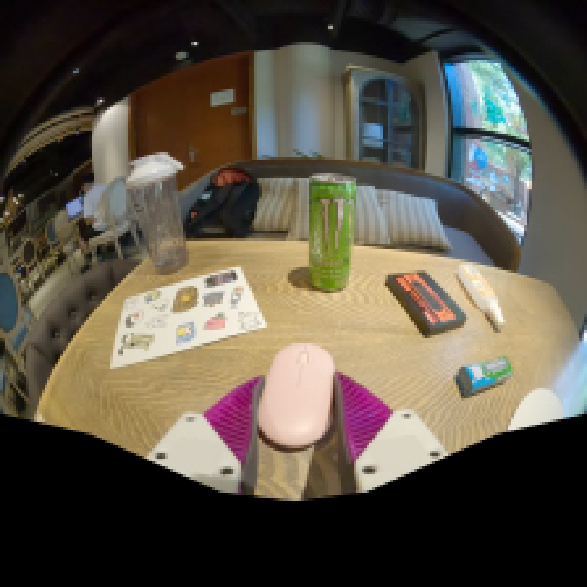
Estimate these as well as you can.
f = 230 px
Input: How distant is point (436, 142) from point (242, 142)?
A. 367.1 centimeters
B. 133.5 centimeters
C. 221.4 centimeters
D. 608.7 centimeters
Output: C
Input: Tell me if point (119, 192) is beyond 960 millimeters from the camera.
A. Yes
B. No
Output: A
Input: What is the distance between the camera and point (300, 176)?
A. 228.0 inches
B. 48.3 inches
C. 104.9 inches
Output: B
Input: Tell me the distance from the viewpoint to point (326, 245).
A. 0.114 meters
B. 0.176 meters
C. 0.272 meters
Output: C
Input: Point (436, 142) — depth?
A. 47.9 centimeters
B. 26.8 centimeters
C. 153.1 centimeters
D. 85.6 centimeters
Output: C
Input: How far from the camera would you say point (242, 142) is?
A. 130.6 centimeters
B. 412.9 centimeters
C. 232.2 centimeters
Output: C
